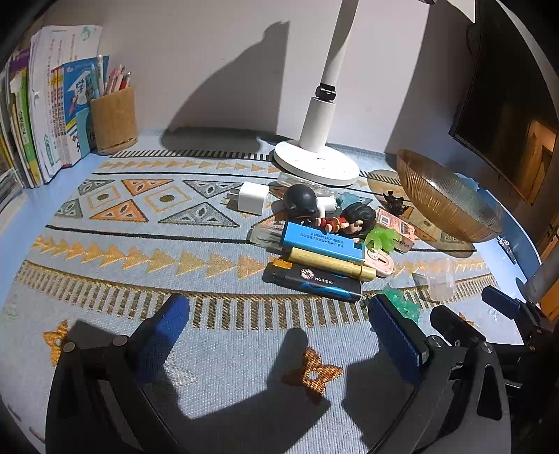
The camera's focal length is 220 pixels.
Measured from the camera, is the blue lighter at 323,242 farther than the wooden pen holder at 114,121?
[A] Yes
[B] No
B
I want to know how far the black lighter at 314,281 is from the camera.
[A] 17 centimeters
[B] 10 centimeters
A
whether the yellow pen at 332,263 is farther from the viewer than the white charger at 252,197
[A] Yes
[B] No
B
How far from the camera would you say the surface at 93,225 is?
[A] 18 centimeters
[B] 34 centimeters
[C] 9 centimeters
A
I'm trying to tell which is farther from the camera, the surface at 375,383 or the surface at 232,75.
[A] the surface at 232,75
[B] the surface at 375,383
A
